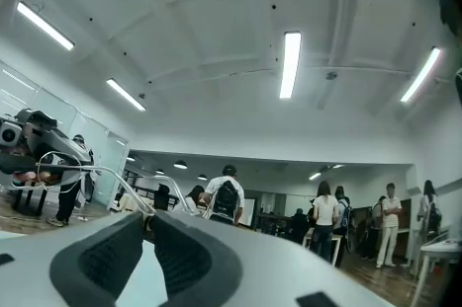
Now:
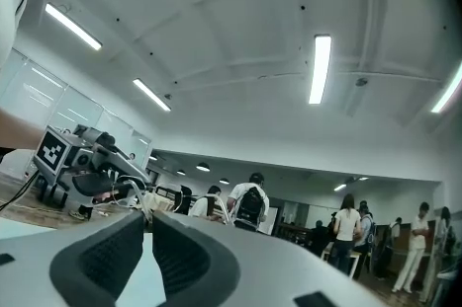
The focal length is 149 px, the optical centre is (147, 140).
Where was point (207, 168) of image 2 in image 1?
[184, 165]
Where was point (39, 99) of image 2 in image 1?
[10, 102]
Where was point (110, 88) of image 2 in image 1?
[83, 89]
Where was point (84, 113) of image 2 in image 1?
[57, 115]
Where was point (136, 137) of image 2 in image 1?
[112, 138]
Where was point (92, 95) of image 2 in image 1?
[65, 97]
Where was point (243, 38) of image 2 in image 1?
[215, 37]
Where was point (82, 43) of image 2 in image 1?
[54, 44]
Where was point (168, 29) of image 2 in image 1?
[141, 28]
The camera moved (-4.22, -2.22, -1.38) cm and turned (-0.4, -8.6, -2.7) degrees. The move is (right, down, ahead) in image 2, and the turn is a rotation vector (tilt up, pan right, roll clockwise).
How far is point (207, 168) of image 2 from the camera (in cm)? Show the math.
In image 1: (184, 165)
Lens distortion: small
Corrected for the turn = (184, 165) rotated by (0.4, 8.6, 2.7) degrees = (207, 167)
Disparity in y = 167 − 168 = -1 px, too small to triangulate
Depth ≈ 498.9 cm
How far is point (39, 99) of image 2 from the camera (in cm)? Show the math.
In image 1: (10, 102)
Lens distortion: too large to triangulate
Depth ≈ 317.8 cm
